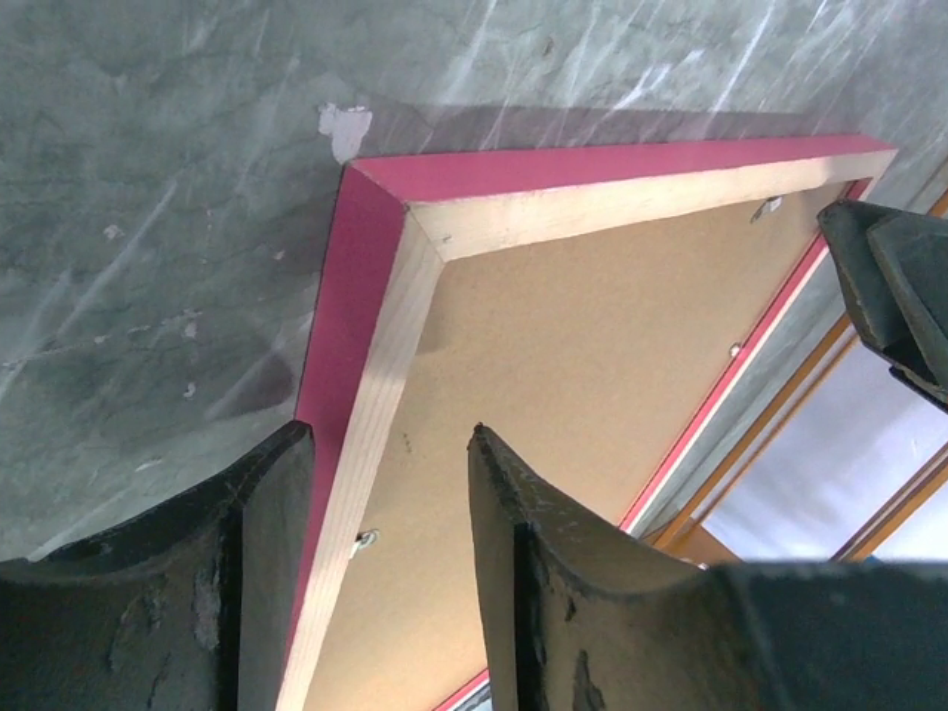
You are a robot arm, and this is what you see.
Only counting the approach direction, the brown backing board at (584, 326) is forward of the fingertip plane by 2.6 inches.
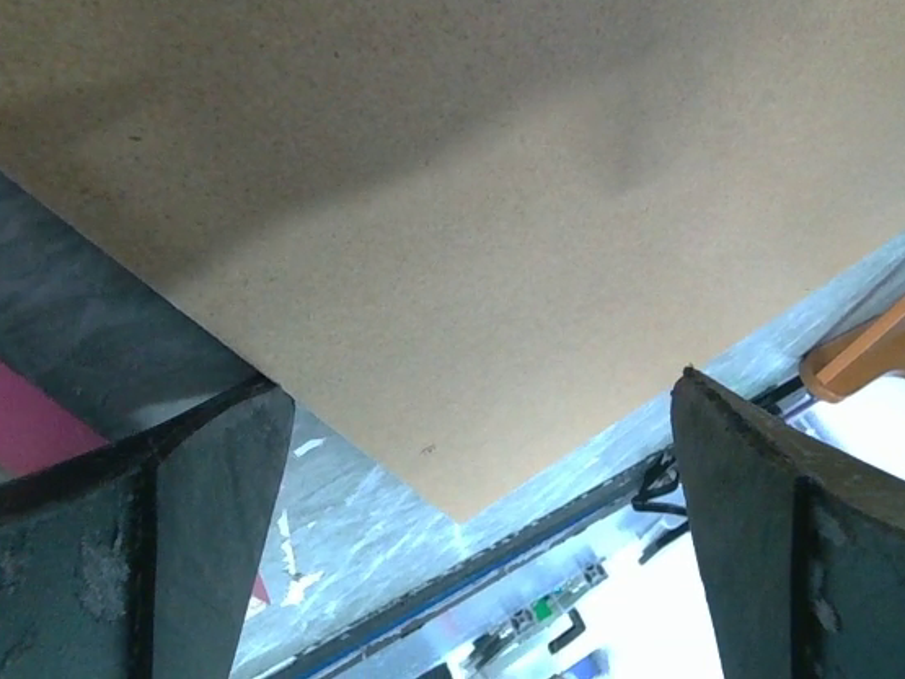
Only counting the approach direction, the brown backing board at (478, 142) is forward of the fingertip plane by 0.5 inches.
